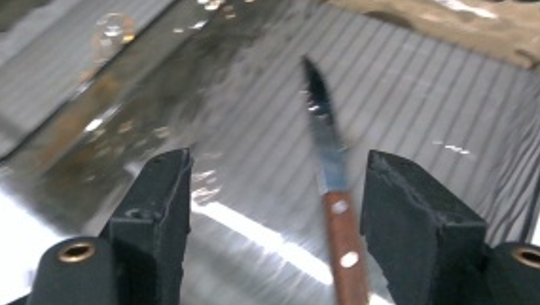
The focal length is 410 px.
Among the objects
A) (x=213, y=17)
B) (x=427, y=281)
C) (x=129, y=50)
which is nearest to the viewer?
(x=427, y=281)

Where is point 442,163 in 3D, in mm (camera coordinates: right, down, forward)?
(95, 6, 237)

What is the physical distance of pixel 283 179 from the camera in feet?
0.754

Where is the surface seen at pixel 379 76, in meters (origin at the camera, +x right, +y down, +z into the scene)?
(0.070, -0.049, 0.272)

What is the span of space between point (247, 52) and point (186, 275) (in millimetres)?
134

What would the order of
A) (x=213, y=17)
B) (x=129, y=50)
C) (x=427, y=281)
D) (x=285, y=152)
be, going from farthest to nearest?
(x=285, y=152)
(x=213, y=17)
(x=129, y=50)
(x=427, y=281)

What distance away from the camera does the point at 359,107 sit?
258mm

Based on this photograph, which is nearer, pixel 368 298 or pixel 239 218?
pixel 368 298

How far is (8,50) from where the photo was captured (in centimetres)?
29.1

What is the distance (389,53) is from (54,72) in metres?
0.235

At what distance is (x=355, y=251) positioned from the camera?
20.4cm

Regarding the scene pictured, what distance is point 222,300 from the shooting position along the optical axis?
197mm

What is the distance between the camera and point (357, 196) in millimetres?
225

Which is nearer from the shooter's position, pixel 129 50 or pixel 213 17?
pixel 129 50

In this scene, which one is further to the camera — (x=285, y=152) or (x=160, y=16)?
(x=285, y=152)

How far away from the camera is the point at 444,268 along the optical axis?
73mm

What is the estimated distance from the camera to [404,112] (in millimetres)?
256

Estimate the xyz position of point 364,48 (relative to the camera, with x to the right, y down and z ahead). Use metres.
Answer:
(0.064, -0.071, 0.287)

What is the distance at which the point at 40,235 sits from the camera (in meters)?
0.214

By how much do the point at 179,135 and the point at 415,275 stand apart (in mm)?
163

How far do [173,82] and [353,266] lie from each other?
0.122 metres

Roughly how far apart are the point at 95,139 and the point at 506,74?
0.822ft

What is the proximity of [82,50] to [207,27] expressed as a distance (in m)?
0.140
